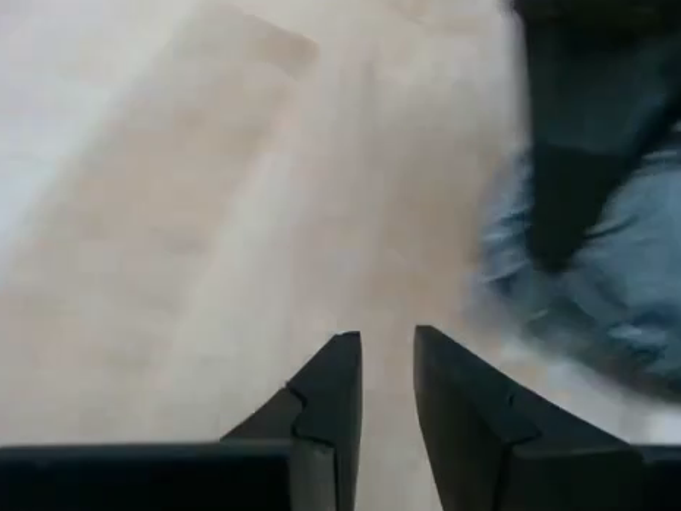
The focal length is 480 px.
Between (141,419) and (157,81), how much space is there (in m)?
0.105

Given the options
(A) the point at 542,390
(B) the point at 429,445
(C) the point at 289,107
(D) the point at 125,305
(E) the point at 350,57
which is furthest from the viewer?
(E) the point at 350,57

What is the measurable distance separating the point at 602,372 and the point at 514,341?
0.033 meters

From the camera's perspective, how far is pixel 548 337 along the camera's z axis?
0.150m

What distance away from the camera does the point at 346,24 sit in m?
0.197

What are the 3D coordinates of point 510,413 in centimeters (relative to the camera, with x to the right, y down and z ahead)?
(2.4, 2.2, 6.6)

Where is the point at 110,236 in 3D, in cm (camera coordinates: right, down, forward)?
(-6.1, -0.5, 12.5)

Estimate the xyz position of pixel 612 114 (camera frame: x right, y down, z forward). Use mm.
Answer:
(66, -34, 115)

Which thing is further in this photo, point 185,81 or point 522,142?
point 522,142

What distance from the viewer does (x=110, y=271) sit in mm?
121

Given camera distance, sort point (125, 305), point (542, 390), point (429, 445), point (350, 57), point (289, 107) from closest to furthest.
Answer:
point (429, 445) → point (125, 305) → point (542, 390) → point (289, 107) → point (350, 57)

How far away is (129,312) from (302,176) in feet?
0.219

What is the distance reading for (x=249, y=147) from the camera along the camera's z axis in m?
0.152

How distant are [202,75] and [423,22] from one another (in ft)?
0.362

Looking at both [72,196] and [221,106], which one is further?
[221,106]

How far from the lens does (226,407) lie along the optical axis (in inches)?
4.52

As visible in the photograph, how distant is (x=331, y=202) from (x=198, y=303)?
0.053m

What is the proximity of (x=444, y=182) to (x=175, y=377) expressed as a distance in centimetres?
11.2

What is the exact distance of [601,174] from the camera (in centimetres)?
12.0

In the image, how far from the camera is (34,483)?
0.036m

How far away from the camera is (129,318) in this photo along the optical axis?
11.7 centimetres

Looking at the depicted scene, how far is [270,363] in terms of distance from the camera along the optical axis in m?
0.123

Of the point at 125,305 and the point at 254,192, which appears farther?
the point at 254,192
